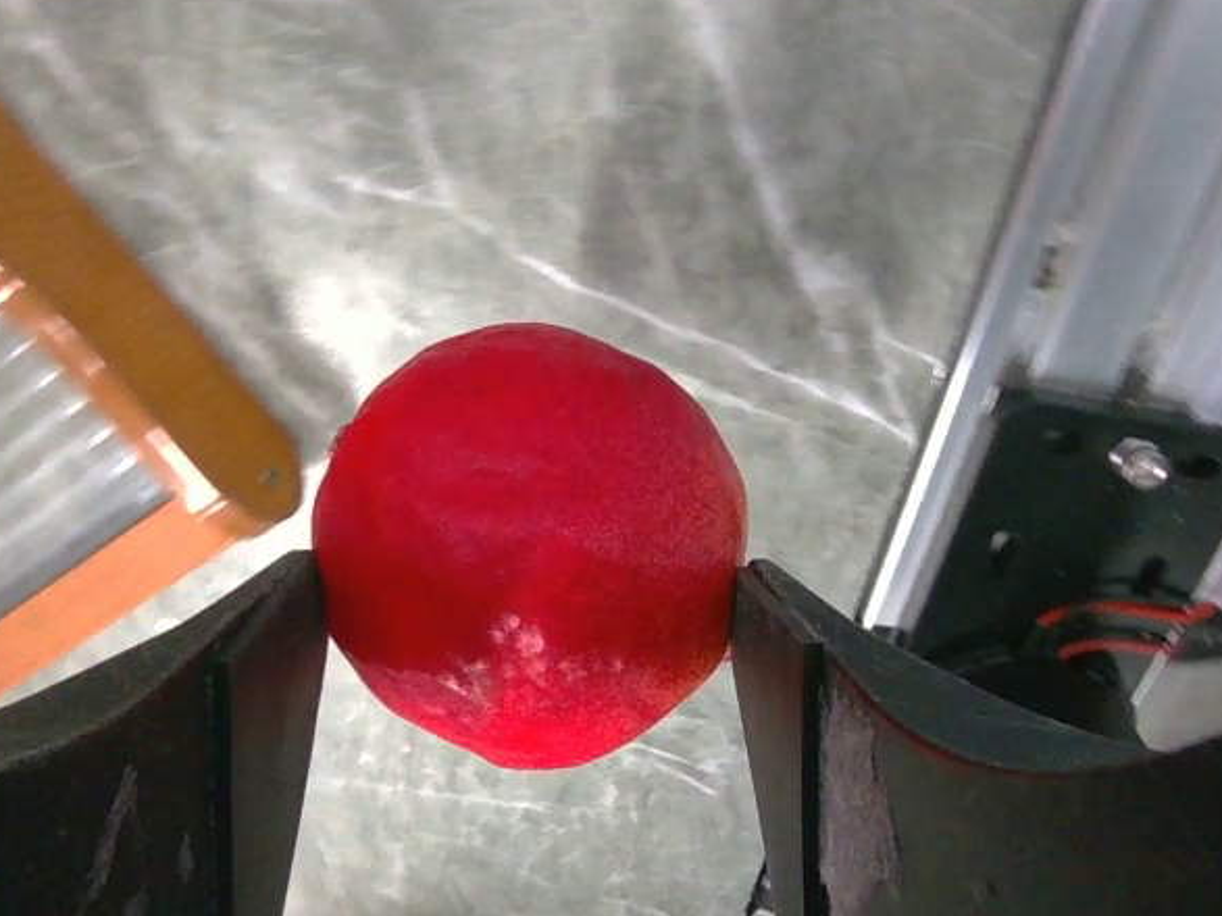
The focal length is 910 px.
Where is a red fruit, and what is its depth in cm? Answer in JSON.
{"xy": [531, 498], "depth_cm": 12.5}
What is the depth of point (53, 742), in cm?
7.3
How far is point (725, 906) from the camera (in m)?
0.330
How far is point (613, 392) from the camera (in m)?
0.133
